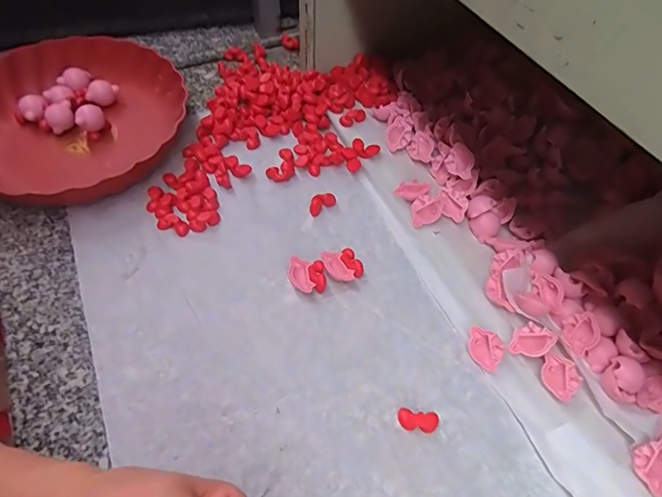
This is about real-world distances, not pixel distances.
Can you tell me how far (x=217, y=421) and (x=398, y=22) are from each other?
0.476 m

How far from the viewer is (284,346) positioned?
38.8 centimetres

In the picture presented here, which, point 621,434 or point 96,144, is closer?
point 621,434

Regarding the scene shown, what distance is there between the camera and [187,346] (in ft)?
1.258

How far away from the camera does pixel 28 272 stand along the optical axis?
0.414 meters

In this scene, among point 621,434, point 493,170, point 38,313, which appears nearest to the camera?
point 621,434

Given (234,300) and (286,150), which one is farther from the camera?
(286,150)

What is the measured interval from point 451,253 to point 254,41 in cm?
41.0

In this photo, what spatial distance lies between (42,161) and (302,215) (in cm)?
30.3

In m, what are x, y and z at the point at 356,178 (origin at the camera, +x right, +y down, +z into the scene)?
(0.028, -0.079, 0.504)

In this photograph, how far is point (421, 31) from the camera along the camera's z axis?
1.794 ft

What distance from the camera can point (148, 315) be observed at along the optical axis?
39.3 centimetres

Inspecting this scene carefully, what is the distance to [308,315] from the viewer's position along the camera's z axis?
40.7 centimetres

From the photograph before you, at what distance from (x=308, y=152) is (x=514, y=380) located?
0.311m

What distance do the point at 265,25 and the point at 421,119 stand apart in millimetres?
282

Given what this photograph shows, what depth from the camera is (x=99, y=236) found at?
1.451 ft

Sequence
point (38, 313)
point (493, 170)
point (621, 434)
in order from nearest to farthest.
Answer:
point (621, 434)
point (38, 313)
point (493, 170)

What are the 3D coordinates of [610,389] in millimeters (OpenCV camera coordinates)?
(217, 110, 346)

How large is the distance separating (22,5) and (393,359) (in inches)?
25.27

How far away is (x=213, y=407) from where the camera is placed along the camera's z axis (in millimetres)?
356

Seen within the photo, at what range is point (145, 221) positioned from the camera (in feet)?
1.477

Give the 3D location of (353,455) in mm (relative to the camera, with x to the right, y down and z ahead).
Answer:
(17, 159, 343)
